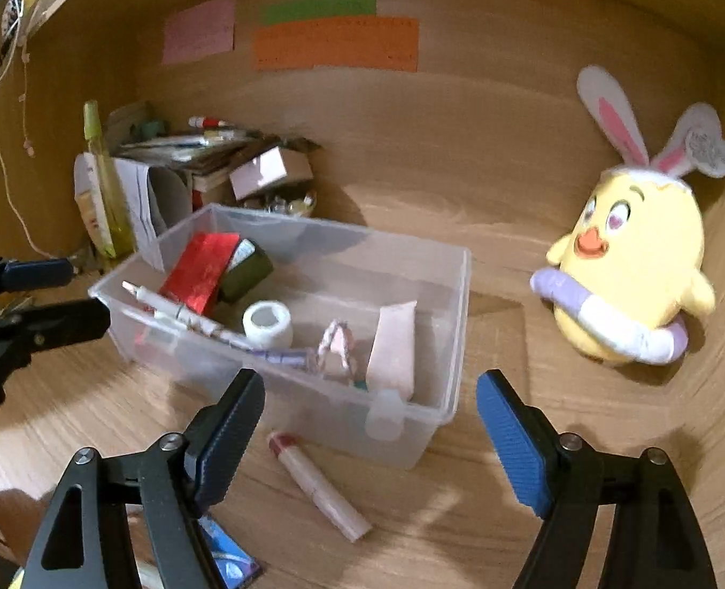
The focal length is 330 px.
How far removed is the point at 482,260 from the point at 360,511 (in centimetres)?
31.3

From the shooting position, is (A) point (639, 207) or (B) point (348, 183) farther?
(B) point (348, 183)

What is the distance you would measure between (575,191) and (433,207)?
0.550 feet

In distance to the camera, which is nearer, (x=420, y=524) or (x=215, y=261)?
(x=420, y=524)

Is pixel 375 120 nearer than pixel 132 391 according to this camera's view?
No

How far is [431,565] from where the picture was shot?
0.132m

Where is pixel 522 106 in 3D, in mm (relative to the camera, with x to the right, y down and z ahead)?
(163, -192, 268)

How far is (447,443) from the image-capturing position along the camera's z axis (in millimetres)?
198

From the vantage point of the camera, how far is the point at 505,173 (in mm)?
317

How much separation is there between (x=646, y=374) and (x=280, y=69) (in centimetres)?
52.9

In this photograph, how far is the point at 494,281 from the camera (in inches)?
13.82

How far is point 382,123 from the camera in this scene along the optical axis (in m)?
0.331

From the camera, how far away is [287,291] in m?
0.320

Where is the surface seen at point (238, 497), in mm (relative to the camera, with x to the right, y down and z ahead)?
(-75, 121, 160)

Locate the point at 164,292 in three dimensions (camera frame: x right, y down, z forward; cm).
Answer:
(-16.8, -0.1, 24.5)

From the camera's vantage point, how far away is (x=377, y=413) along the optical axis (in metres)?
0.148

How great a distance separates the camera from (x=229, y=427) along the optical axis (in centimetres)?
8.2

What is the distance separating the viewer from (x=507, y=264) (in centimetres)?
37.3

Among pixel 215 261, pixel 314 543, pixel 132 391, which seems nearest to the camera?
pixel 314 543

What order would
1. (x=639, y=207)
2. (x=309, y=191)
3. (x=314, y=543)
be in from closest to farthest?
(x=314, y=543) → (x=639, y=207) → (x=309, y=191)

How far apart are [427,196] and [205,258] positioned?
247mm

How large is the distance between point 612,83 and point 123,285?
46.4cm

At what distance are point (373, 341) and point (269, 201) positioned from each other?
0.654 feet
